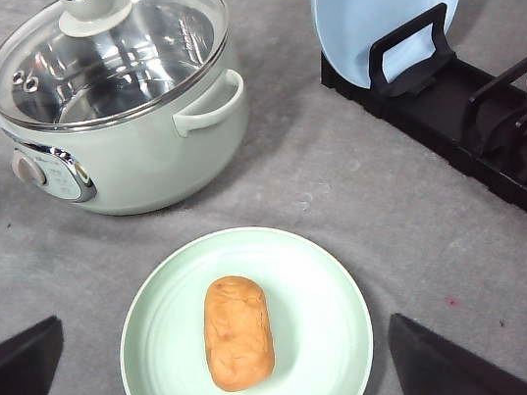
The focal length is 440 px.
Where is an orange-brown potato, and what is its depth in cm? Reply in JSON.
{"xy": [237, 331], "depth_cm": 31.5}
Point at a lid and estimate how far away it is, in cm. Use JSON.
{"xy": [104, 55], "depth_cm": 52.7}
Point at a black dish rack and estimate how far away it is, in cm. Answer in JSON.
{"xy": [466, 114], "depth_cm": 40.1}
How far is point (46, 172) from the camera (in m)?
0.418
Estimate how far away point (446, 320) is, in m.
0.355
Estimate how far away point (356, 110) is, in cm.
51.0
